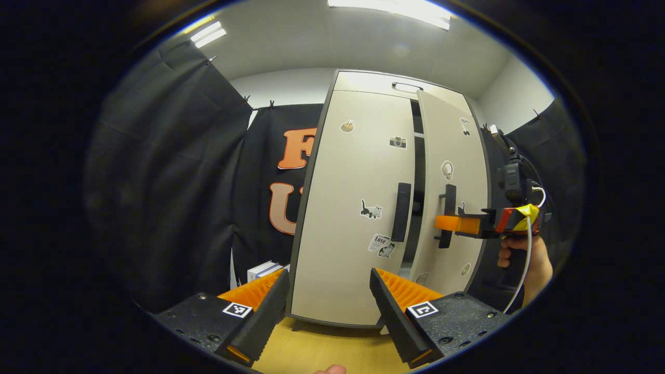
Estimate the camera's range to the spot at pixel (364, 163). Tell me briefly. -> 0.400 metres from the camera.
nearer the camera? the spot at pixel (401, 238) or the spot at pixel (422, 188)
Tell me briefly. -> The spot at pixel (401, 238), I think.
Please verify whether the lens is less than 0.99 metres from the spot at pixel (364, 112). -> yes
